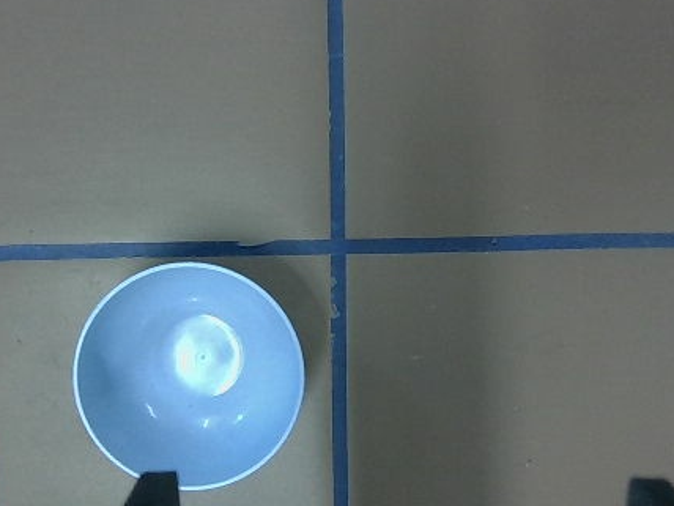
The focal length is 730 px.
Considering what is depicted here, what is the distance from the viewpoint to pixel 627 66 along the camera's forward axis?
46.8 cm

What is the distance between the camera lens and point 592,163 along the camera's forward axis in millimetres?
474

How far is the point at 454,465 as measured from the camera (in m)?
0.492

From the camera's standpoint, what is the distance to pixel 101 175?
0.467 metres

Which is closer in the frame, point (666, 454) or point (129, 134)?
point (129, 134)

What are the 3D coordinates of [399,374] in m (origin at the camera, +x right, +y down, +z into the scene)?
(0.041, 0.080, 0.485)

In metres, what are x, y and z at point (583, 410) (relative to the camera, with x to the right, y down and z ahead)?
(0.164, 0.105, 0.490)

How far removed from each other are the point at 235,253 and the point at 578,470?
0.891 feet

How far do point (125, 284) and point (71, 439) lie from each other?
0.444 ft

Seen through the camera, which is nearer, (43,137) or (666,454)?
(43,137)

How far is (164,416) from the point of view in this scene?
18.54 inches

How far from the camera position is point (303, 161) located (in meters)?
0.469

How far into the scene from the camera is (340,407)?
487mm

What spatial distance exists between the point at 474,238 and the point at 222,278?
164mm

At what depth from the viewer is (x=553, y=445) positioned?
0.492 m

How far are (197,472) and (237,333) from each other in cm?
8.9

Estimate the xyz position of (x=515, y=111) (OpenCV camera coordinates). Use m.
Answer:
(0.114, -0.090, 0.469)

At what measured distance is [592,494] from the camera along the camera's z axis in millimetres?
496

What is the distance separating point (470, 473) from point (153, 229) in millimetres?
266

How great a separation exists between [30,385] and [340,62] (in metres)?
0.294
